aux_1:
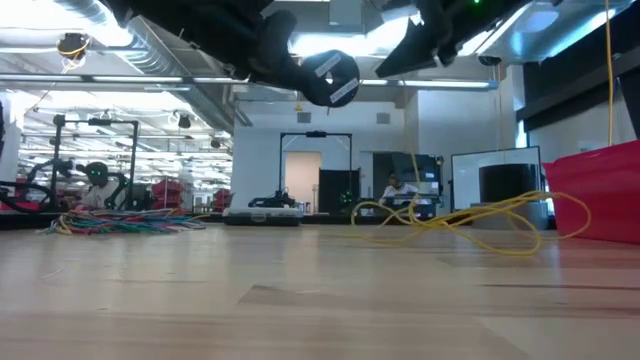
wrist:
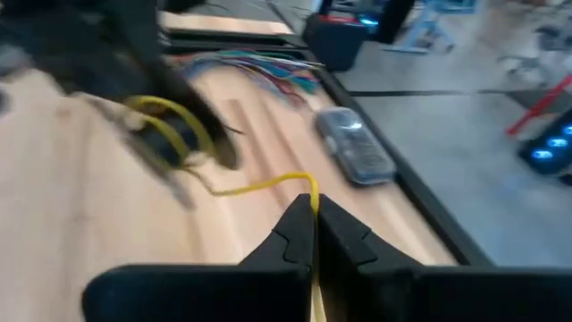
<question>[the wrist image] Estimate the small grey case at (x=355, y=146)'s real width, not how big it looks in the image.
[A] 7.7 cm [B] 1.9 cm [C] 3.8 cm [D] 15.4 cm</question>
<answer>A</answer>
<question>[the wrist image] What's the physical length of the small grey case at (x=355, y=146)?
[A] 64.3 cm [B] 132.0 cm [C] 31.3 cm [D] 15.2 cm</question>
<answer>D</answer>
